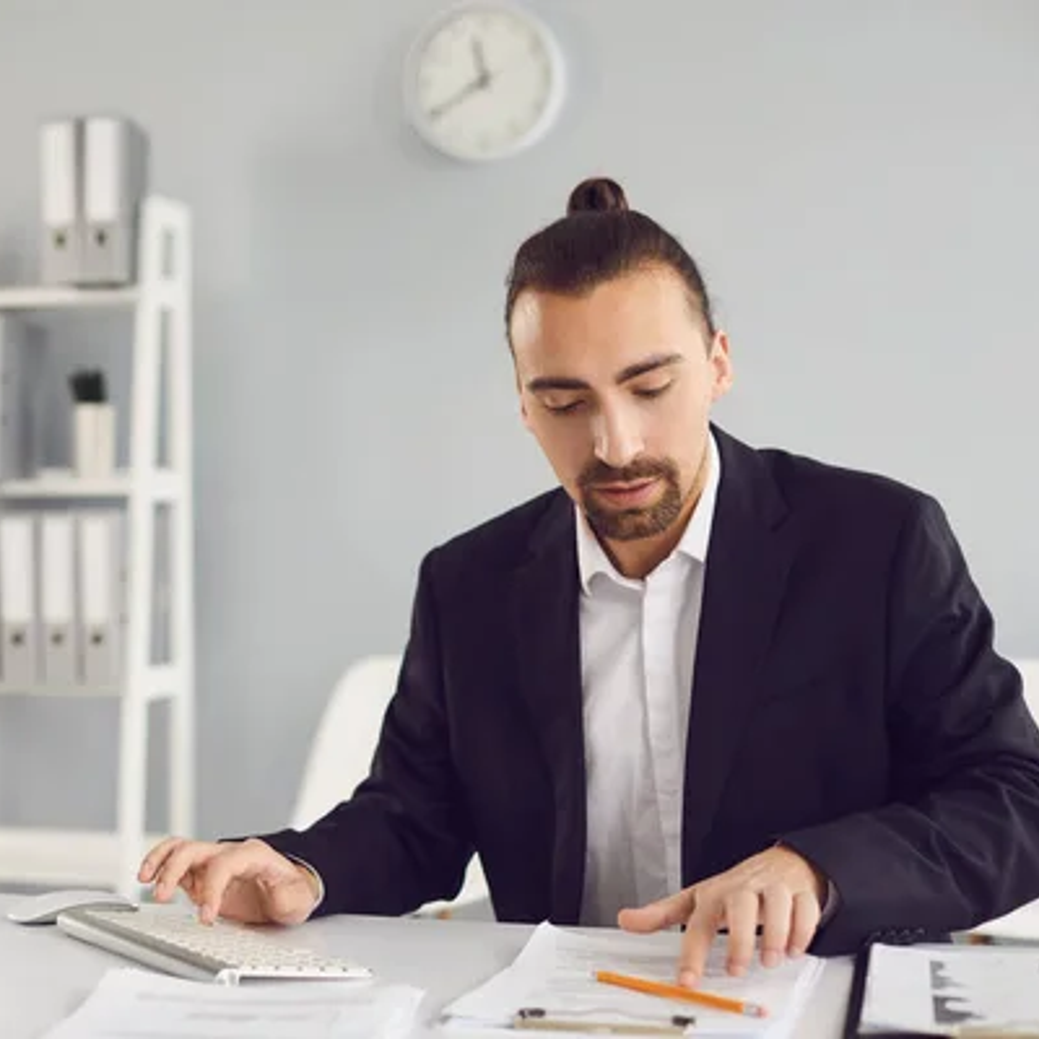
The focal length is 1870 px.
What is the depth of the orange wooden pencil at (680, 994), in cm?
118.4
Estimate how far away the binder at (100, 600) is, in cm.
326.3
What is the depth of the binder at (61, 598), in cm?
327.5
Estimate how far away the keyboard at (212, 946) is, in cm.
137.0
